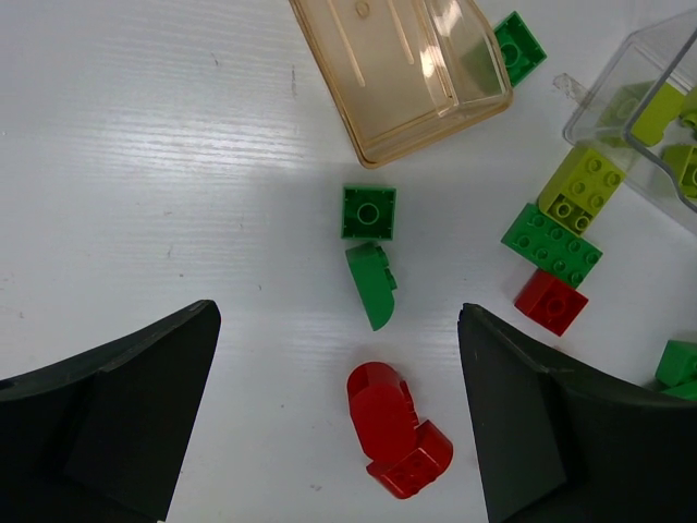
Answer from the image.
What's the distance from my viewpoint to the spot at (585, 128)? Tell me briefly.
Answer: 27.1 centimeters or so.
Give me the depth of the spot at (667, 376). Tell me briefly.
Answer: About 31.8 centimeters.
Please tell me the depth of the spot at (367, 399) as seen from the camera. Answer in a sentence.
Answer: It's 27.9 centimeters away.
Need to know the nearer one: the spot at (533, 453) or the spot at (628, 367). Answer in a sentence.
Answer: The spot at (533, 453) sits closer.
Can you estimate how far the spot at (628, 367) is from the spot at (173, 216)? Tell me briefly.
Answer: Roughly 34.8 centimeters in a straight line.
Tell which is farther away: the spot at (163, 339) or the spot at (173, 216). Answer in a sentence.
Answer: That would be the spot at (173, 216).
